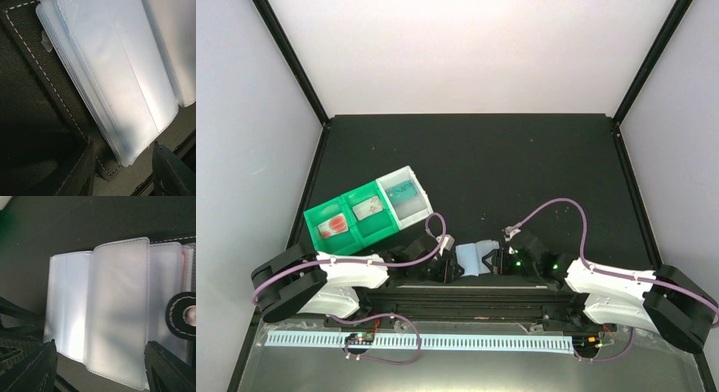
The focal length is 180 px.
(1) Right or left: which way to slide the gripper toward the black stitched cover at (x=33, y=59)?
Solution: left
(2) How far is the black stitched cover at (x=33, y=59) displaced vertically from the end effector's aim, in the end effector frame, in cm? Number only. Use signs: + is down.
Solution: -5.1
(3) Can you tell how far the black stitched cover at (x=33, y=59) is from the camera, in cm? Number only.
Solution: 7.7
